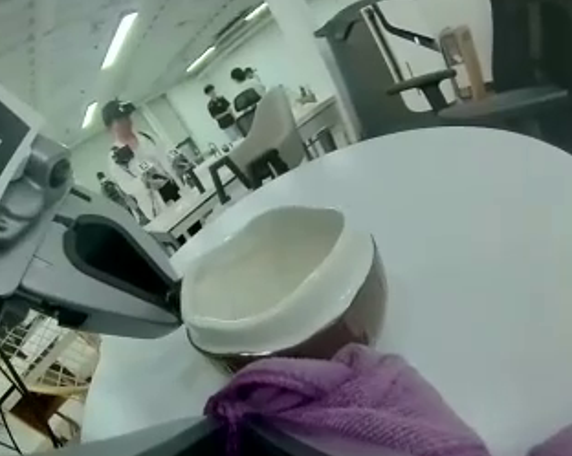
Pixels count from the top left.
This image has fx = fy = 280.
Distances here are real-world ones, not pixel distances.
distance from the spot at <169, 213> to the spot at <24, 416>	158 centimetres.
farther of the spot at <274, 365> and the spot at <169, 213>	The spot at <169, 213>.
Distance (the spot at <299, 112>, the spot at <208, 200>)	132 centimetres.
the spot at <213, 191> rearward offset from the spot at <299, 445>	158 centimetres.
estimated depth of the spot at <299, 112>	246 centimetres.
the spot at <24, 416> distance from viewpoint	91 centimetres.
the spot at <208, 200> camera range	164 centimetres.
